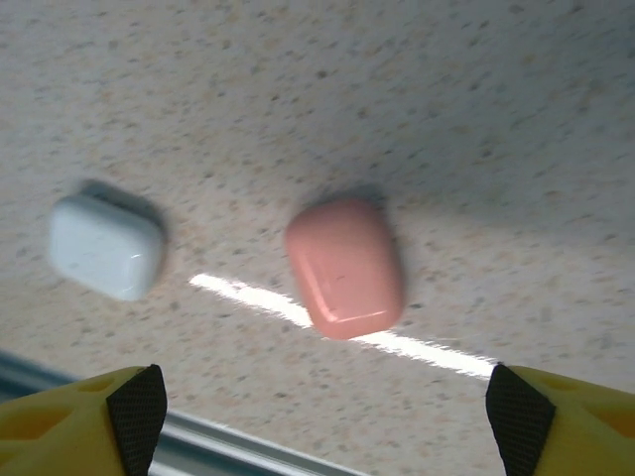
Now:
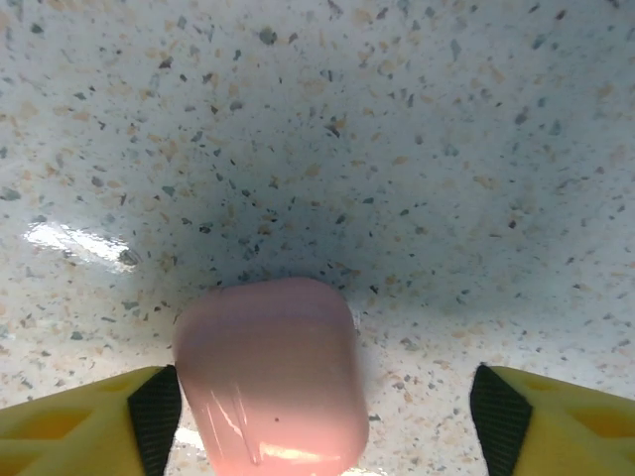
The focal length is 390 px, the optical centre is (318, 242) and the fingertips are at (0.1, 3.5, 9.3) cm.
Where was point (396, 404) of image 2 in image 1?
[433, 294]
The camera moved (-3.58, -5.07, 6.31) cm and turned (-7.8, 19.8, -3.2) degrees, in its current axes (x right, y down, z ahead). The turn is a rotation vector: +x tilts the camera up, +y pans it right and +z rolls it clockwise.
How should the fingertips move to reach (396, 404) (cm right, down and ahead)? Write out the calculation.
In image 1: (433, 294)
Lens distortion: small
Without the rotation = (433, 294) rotated by (7.8, -19.8, 3.2) degrees = (293, 241)
Shift in y = 241 - 404 = -163 px
Pixels from centre = 241 - 242 = -1 px
Depth = (focal length * move down - pixels from centre * move ahead) / shift = (390 * (-5.07) - (-1) * 6.31) / (-163) = (-1977.3 - (-6.31)) / (-163) = -1970.99 / (-163) = 12.1 cm
Right of the camera = (x - centre x) * depth / focal length = (396 - 318) * 12.1 / 390 = 2.4 cm
Down from the camera = (y - centre y) * depth / focal length = (404 - 242) * 12.1 / 390 = 5.0 cm
Offset = (right, down, depth) - fingertips = (2.4, 5.0, 12.1) - (0.1, 3.5, 9.3) = (2.3, 1.5, 2.8) cm
Is that point where the fingertips would close? no
